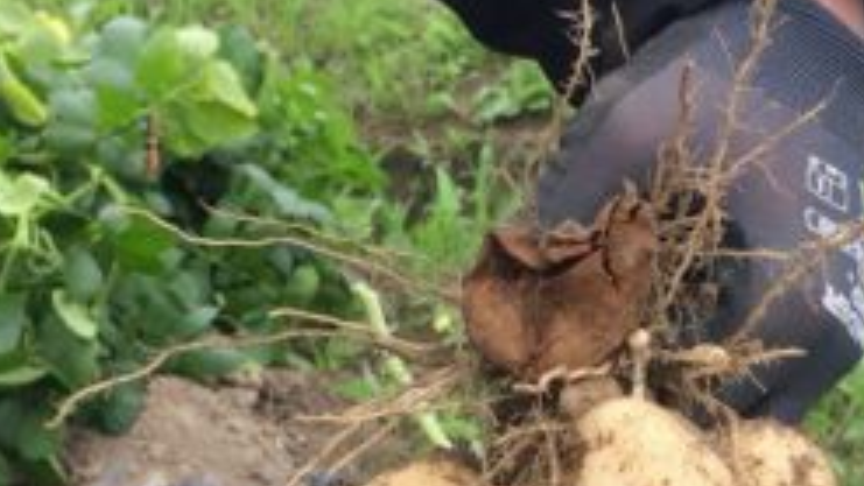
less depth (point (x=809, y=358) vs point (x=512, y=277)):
Point (x=512, y=277)
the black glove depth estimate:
1.30 m
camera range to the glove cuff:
1.43 m
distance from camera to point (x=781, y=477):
1.15 m
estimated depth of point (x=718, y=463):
1.12 m
